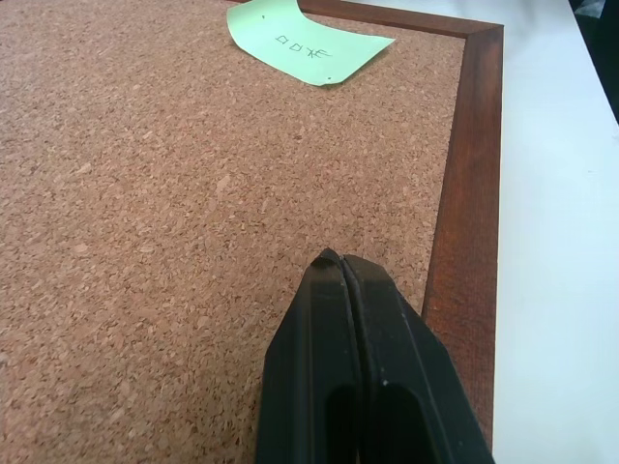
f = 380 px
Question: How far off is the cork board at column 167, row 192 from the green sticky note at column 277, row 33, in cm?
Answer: approx. 11.9 cm

